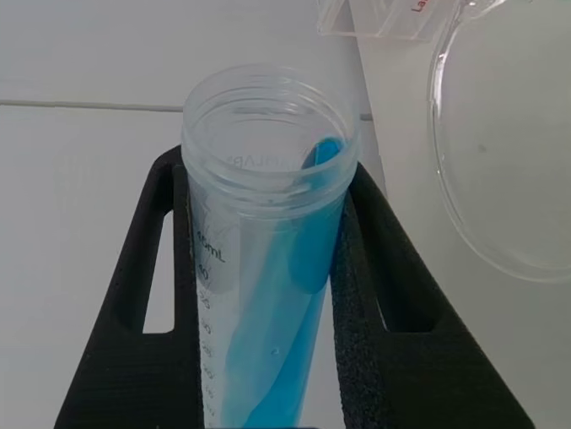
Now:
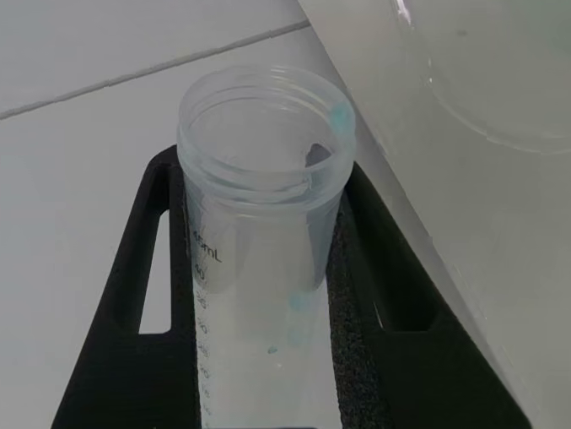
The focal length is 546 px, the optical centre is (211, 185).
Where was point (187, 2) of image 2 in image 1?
[263, 57]
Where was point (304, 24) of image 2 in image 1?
[368, 116]
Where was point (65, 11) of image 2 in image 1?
[151, 28]
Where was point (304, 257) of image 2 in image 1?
moved
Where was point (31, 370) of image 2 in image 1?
out of view
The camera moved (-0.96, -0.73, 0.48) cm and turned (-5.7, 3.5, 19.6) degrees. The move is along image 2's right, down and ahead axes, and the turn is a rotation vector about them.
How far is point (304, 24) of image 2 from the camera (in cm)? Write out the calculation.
Same point in image 1: (368, 116)
Lens distortion: small
Without the rotation = (368, 116) rotated by (5.7, -3.5, -19.6) degrees = (295, 18)
Shift in x = 295 - 304 = -9 px, too small to triangulate
Depth by eye ≈ 44.1 cm
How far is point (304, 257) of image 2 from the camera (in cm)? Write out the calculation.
Same point in image 1: it moved, so can't triangulate
Depth by eye ≈ 11.2 cm
